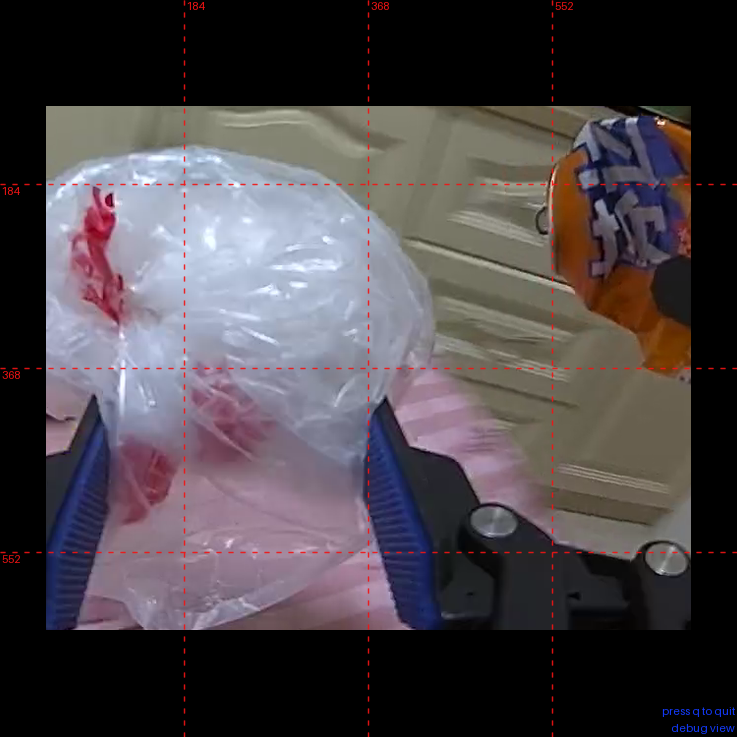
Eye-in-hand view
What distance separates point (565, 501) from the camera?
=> Around 50.6 inches
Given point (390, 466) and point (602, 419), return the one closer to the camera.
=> Point (390, 466)
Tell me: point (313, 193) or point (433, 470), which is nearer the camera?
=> Point (433, 470)
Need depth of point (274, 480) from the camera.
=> Around 4.4 inches
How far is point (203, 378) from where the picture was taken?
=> Around 4.1 inches
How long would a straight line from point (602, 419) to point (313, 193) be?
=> Around 43.5 inches
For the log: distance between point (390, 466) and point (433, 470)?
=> Around 0.3 inches
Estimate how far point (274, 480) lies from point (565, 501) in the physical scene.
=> Around 50.8 inches
